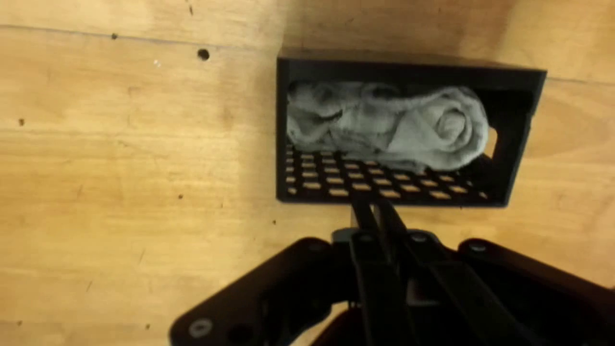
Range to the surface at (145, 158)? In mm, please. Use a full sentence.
Looking through the camera, the surface at (145, 158) is about 320 mm away.
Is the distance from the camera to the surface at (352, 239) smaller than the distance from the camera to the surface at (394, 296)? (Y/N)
N.
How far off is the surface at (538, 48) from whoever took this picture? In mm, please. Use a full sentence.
The camera is separated from the surface at (538, 48) by 300 mm.
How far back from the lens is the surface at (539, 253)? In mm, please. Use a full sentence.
In this image, the depth of the surface at (539, 253) is roughly 384 mm.
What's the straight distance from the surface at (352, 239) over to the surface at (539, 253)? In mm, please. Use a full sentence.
The direct distance between the surface at (352, 239) and the surface at (539, 253) works out to 355 mm.
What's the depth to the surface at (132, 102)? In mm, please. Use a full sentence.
Along the camera's viewing axis, the surface at (132, 102) is 300 mm out.
